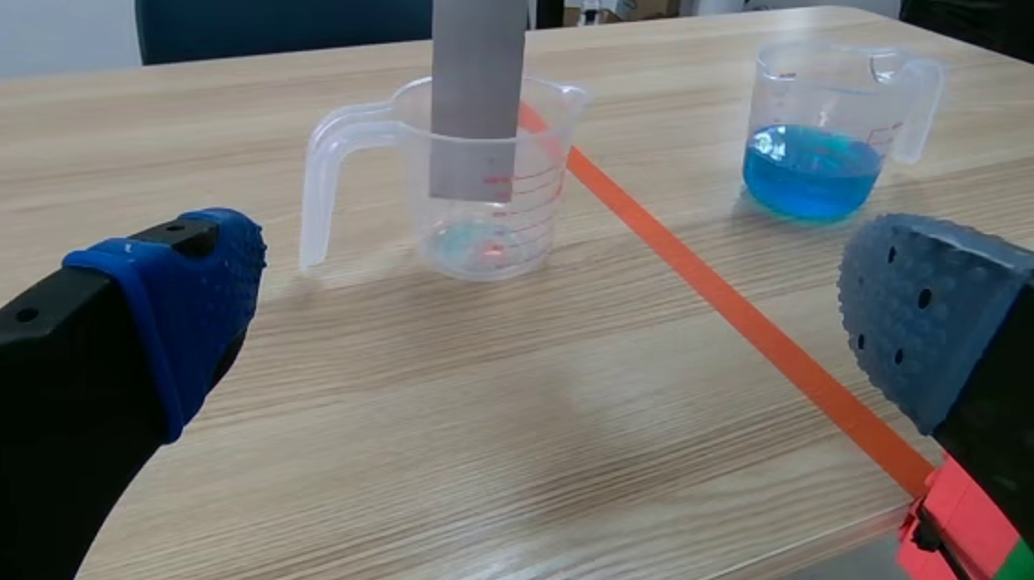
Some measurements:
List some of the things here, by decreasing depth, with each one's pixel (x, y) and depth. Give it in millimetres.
- measuring cup with blue liquid: [826, 118], 400 mm
- clear plastic measuring cup: [482, 209], 341 mm
- orange tape strip: [895, 456], 282 mm

